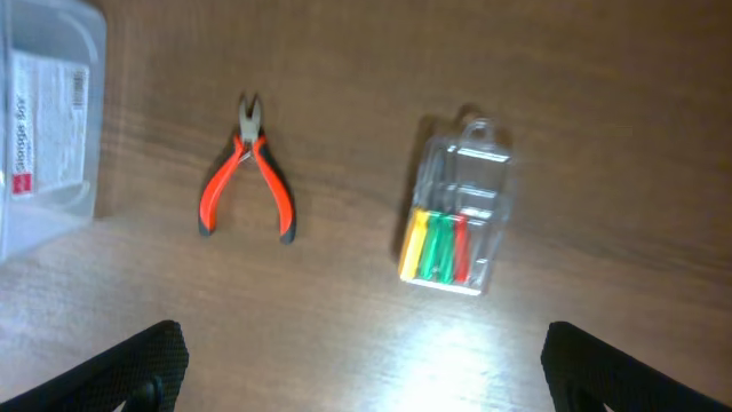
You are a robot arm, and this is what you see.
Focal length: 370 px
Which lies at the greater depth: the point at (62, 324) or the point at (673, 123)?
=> the point at (62, 324)
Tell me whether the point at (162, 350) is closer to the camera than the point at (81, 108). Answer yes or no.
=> yes
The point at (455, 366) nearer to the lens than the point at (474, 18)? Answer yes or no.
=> no
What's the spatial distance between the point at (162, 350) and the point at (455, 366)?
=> ~28.9 centimeters
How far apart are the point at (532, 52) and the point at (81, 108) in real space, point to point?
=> ~31.9 centimeters
